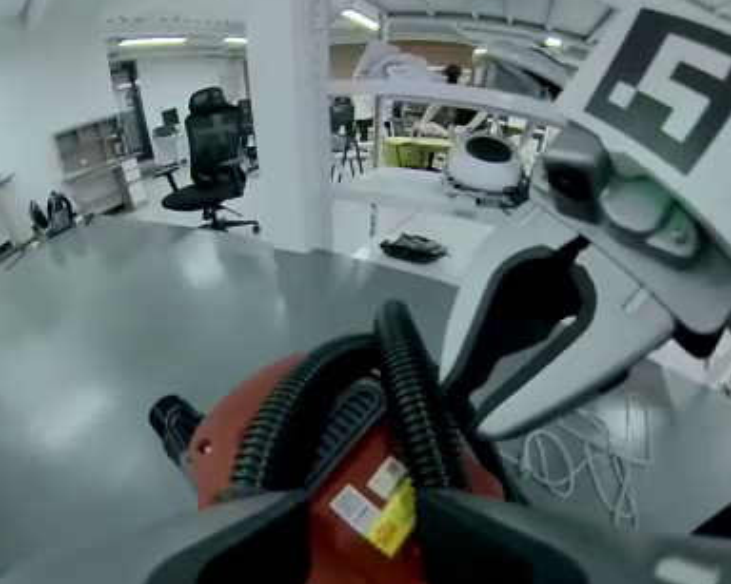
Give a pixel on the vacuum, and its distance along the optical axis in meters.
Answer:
[221,419], 0.206 meters

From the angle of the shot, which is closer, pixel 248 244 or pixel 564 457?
pixel 564 457

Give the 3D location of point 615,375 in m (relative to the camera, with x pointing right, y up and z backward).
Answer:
(0.094, -0.027, -0.084)

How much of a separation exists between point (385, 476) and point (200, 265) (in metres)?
1.438

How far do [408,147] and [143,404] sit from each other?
325.5 centimetres

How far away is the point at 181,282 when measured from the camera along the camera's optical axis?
1.197 metres

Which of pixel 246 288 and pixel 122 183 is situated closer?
pixel 246 288

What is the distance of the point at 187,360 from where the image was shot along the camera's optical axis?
0.813 meters

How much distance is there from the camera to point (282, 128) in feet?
3.542

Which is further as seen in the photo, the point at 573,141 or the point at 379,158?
the point at 379,158

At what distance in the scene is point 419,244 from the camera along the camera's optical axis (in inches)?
64.48

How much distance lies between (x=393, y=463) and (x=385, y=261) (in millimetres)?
1416

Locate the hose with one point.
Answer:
[406, 385]

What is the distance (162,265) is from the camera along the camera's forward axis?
134.3cm

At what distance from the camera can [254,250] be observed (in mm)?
1430

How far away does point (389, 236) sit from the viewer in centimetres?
181.1

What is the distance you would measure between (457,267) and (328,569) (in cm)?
157.2

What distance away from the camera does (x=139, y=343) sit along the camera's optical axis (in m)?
0.871

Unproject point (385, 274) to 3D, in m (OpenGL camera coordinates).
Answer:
(0.086, 0.075, -1.248)
